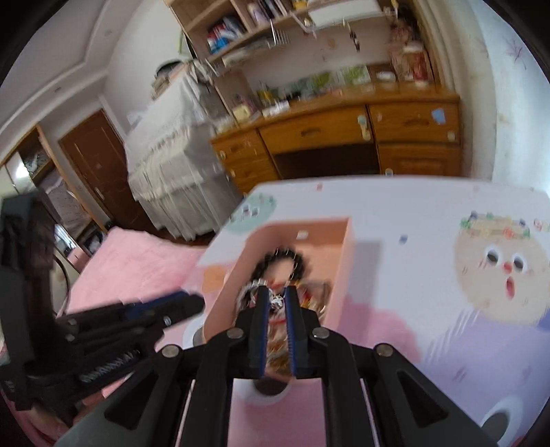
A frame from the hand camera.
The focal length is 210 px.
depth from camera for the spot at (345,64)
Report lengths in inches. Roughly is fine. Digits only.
33

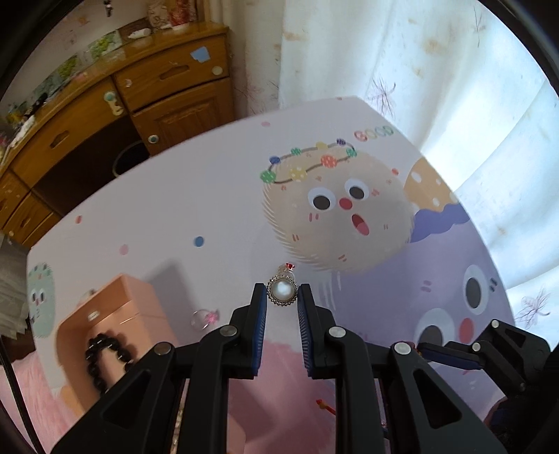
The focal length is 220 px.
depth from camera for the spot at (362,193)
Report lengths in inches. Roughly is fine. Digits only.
9

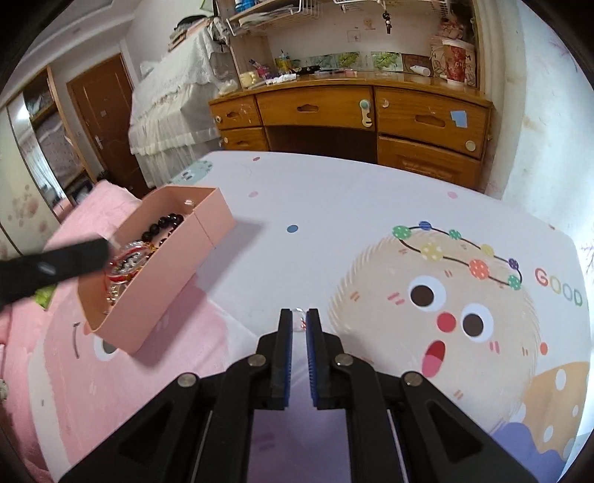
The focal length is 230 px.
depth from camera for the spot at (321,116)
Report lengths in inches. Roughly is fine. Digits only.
27

